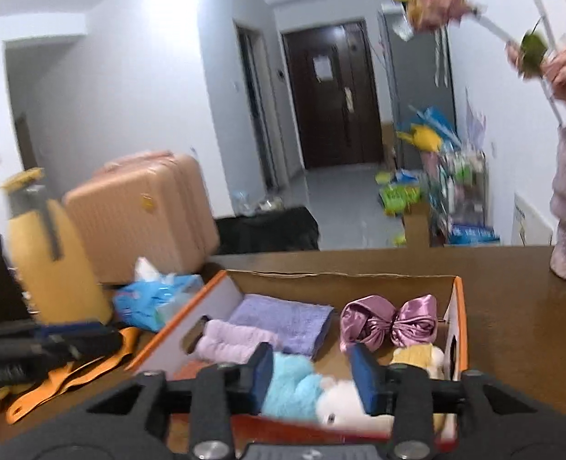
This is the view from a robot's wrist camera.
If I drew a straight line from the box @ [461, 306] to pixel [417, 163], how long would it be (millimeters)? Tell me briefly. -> The straight-line distance between the box @ [461, 306] and pixel [417, 163] is 2754 mm.
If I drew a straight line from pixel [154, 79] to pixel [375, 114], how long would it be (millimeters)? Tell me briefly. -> The straight-line distance between pixel [154, 79] and pixel [375, 114] is 2851 mm.
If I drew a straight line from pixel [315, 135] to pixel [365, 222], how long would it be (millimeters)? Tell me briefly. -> The straight-line distance between pixel [315, 135] and pixel [365, 222] is 2314 mm.
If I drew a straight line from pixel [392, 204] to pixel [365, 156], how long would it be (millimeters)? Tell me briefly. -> The straight-line distance between pixel [392, 204] and pixel [365, 156] is 2086 mm.
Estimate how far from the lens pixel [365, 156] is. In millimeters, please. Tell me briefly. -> The z-distance from the camera to pixel [365, 156] is 4555 mm.
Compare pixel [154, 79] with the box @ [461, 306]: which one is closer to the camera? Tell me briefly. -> Depth-wise, of pixel [154, 79] and the box @ [461, 306], the nearer is the box @ [461, 306].
